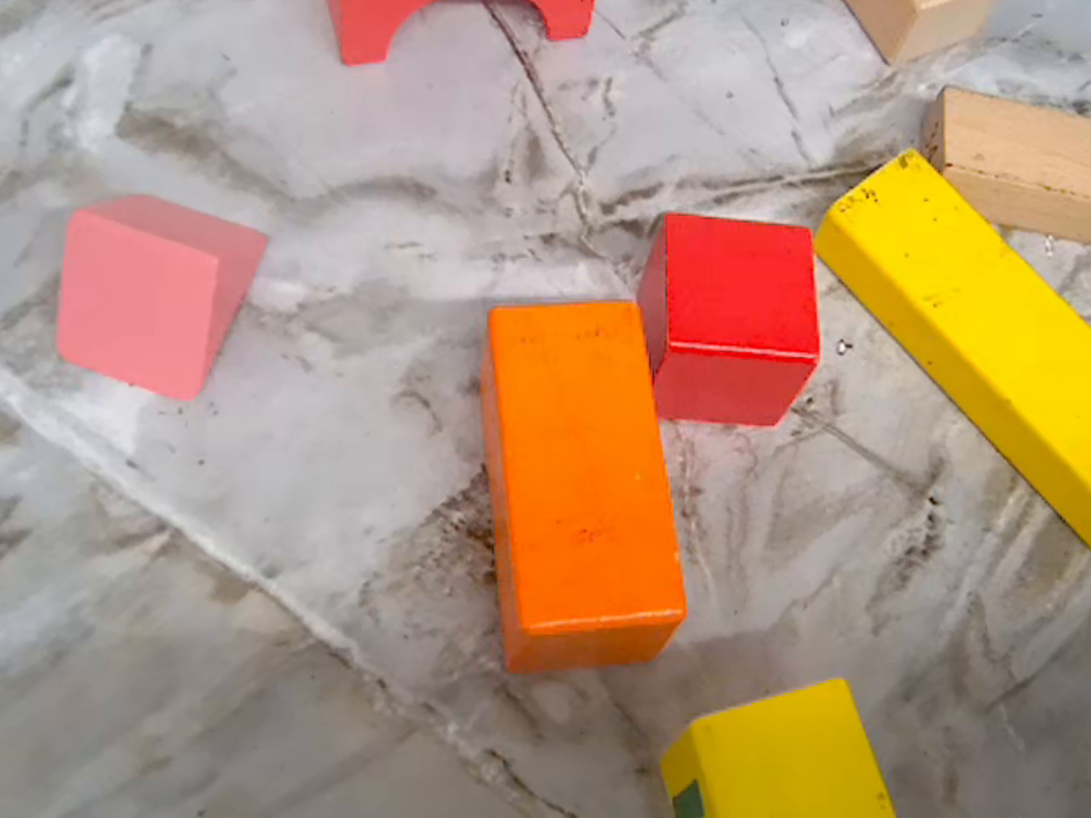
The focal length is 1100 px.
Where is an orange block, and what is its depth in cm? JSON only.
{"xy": [583, 512], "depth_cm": 18.2}
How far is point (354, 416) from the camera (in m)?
0.212
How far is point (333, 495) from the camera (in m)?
0.205
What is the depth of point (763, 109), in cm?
25.8
